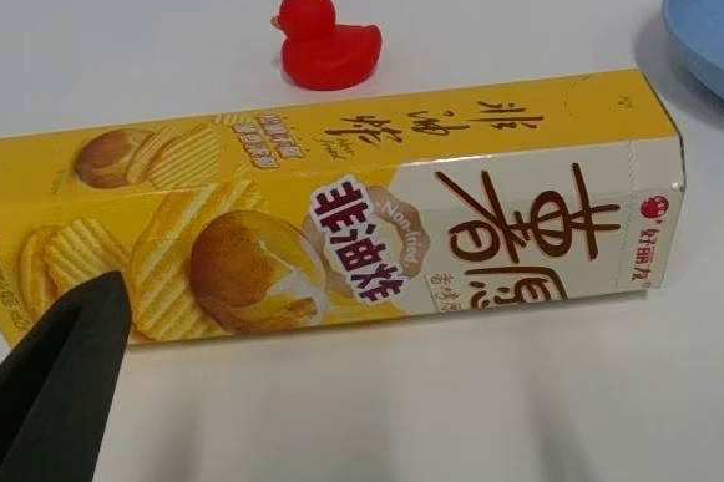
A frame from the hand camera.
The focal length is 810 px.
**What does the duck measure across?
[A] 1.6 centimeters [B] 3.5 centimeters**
B

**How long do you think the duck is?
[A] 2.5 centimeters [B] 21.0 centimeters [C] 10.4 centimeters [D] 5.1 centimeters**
D

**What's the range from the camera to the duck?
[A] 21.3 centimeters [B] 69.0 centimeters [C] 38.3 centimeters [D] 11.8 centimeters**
C

